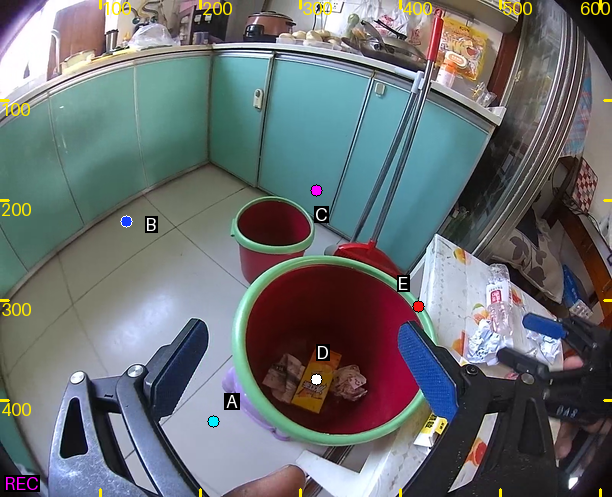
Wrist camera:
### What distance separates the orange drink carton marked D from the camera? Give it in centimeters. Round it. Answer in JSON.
{"result_cm": 40}

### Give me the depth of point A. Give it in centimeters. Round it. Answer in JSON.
{"result_cm": 50}

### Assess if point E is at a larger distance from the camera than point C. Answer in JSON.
{"result": false}

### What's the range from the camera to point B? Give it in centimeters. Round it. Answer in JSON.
{"result_cm": 91}

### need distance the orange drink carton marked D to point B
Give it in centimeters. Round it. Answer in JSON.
{"result_cm": 109}

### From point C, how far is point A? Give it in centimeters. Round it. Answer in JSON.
{"result_cm": 95}

